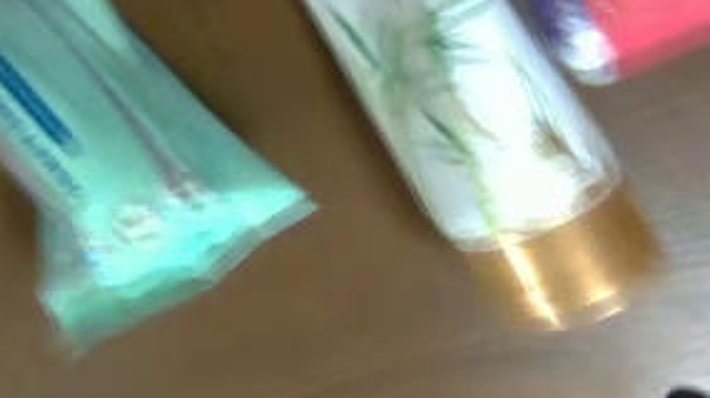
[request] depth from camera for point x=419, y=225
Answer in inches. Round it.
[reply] Approximately 10 in.
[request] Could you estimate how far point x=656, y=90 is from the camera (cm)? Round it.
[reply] Approximately 25 cm.
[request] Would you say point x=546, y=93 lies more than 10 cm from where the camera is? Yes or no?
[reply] Yes.
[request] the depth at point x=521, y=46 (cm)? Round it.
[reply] Approximately 20 cm.
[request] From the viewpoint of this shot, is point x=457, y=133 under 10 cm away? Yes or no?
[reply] No.
